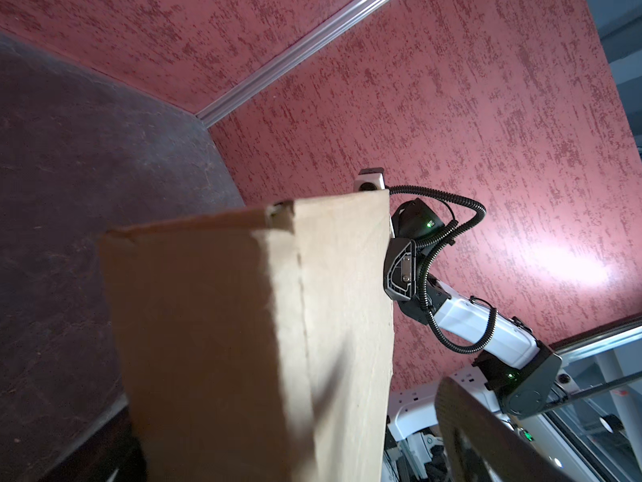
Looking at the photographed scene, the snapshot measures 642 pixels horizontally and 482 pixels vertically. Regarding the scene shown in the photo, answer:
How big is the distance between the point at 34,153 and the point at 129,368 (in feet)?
1.09

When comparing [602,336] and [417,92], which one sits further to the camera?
[602,336]

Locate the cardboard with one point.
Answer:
[253, 333]

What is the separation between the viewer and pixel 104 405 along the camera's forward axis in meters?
0.23

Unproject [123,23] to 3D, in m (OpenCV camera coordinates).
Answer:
(-0.289, -0.297, 0.373)

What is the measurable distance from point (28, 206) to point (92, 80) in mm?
254

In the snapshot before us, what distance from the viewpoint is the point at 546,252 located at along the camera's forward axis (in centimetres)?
78.9

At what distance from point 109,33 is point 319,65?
1.616ft

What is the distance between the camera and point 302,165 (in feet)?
2.56

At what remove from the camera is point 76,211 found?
0.896 feet

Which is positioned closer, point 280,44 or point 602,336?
point 280,44

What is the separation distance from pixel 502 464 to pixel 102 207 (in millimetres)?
396

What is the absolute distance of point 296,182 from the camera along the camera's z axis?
2.589 feet

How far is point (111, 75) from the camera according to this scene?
17.56 inches

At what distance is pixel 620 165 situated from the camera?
739 millimetres

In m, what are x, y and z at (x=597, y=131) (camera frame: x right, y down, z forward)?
(0.688, -0.256, 0.727)

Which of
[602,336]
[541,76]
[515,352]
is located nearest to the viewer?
[515,352]

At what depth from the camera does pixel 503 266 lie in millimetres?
802
